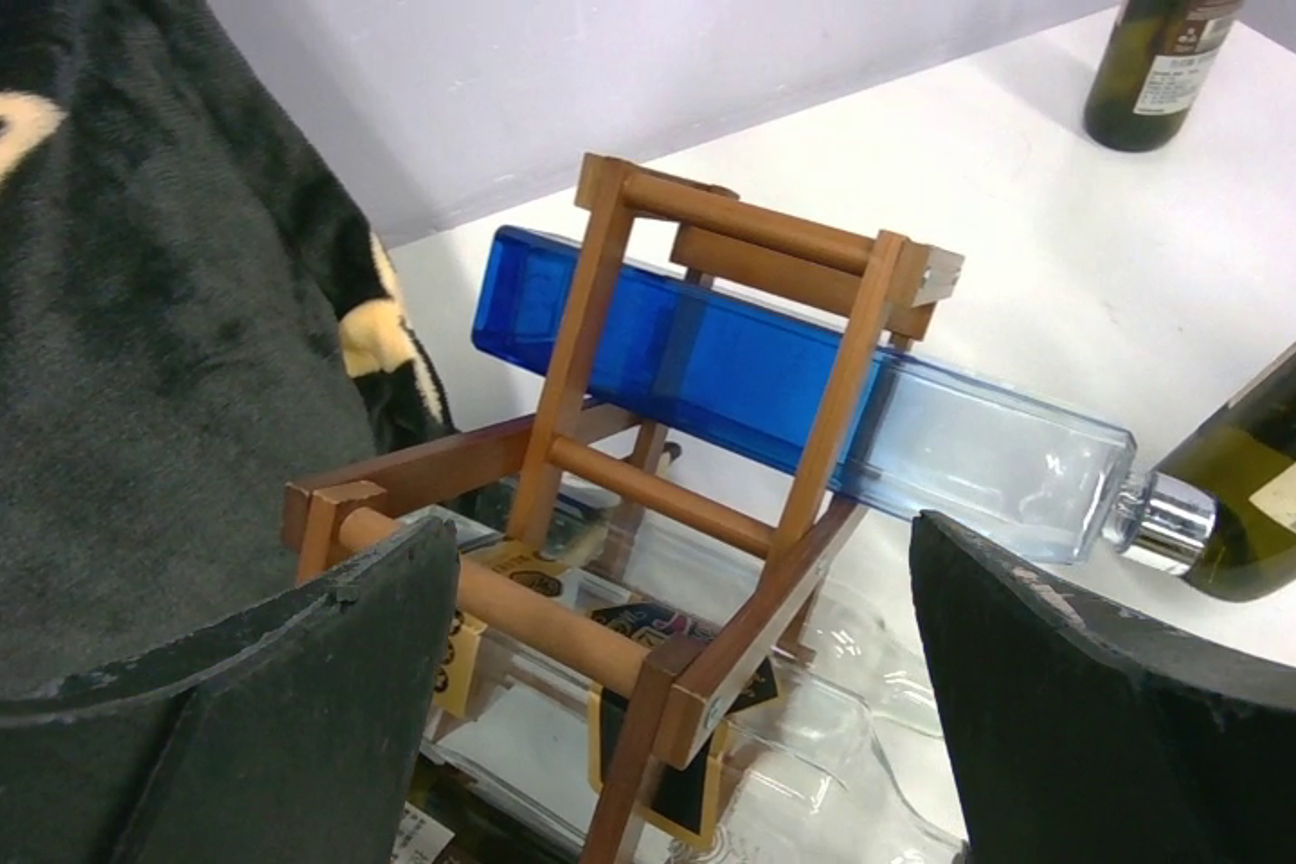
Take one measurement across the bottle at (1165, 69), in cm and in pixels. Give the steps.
True span ≈ 7.5 cm
Edge pixels: (1108, 41), (1202, 87)
Apparent span = sqrt((1202 - 1108)^2 + (87 - 41)^2) = 105 px
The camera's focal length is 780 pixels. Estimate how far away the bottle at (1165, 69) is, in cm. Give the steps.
Distance = focal length * true span / apparent span = 780 * 7.5 / 105 = 55.7 cm
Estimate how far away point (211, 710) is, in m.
0.072
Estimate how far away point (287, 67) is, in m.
0.508
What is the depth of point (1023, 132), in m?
0.636
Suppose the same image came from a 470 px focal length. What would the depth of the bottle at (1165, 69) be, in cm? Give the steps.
Distance = focal length * true span / apparent span = 470 * 7.5 / 105 = 33.6 cm
